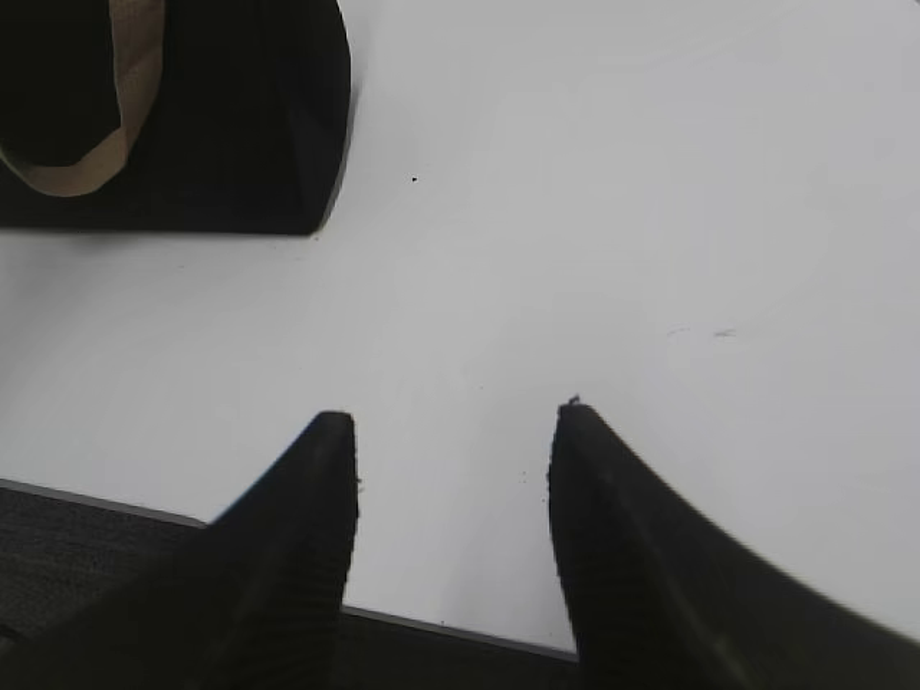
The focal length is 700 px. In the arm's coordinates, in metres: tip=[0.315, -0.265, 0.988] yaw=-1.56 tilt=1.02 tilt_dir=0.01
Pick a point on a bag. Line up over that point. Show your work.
Bag: pixel (97, 72)
Going straight down, the gripper lands at: (450, 670)
Offset right in the picture ≈ -0.182 m
Offset up in the picture ≈ 0.273 m
Picture right, in the arm's axes = (cos(yaw), sin(yaw)) = (cos(-1.56), sin(-1.56)) = (0.011, -1.000)
Picture up, in the arm's axes = (-sin(yaw), cos(yaw)) = (1.000, 0.011)
Move = offset right × picture right + offset up × picture up = -0.182 × (0.011, -1.000) + 0.273 × (1.000, 0.011) = (0.271, 0.185) m
Goal = tip + move = (0.315, -0.265) + (0.271, 0.185) = (0.586, -0.080) m
Length of the move = √(0.271² + 0.185²) = 0.328 m
Lined up before moving (within 0.02 m)? 0.328 ≥ 0.02, so no
